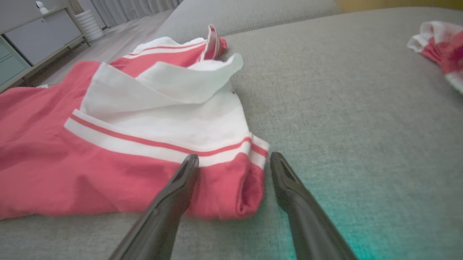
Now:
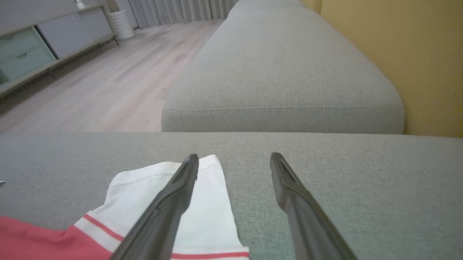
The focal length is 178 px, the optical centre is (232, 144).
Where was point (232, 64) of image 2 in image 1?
[199, 11]
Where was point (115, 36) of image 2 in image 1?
[84, 37]
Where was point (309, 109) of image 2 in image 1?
[267, 27]
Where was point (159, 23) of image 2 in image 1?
[126, 19]
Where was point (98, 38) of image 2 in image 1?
[68, 41]
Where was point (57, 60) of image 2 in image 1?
[31, 67]
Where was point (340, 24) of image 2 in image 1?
out of view
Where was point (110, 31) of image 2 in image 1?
[79, 33]
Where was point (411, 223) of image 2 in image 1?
[323, 31]
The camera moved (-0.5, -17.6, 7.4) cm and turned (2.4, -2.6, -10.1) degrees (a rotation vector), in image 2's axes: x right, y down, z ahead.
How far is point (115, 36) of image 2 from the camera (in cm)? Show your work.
Match in image 1: (84, 37)
Lens distortion: too large to triangulate
Depth by eye ≈ 235.7 cm
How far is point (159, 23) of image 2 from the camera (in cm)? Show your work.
Match in image 1: (126, 19)
Lens distortion: small
Corrected for the turn = (126, 19) rotated by (-2.4, 2.6, 10.1) degrees = (161, 17)
Disparity in y = 17 - 23 = -6 px, too small to triangulate
Depth by eye ≈ 310.1 cm
